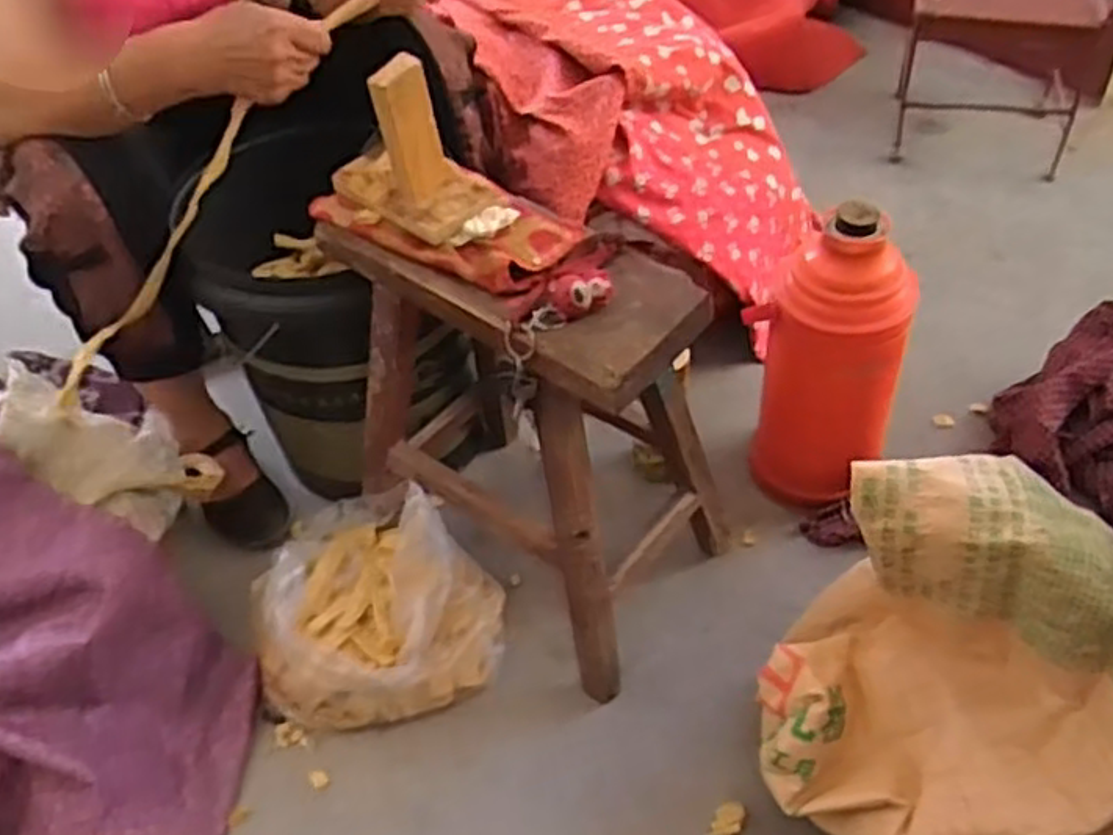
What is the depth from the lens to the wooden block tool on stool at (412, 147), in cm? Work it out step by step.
Opposite edges: (377, 71), (489, 239)
True size across the view ~ 17.8 cm
Size in pixels = sqrt((489 - 377)**2 + (239 - 71)**2) = 202 px
Focal length ~ 970 px
Depth = focal length * true size / size in pixels = 970 * 17.8 / 202 = 85.5 cm
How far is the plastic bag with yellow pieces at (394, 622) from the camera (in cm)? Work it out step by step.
Opposite edges: (254, 608), (505, 608)
True size across the view ~ 27.4 cm
Size in pixels = 505 - 254 = 251 px
Depth = focal length * true size / size in pixels = 970 * 27.4 / 251 = 105.9 cm
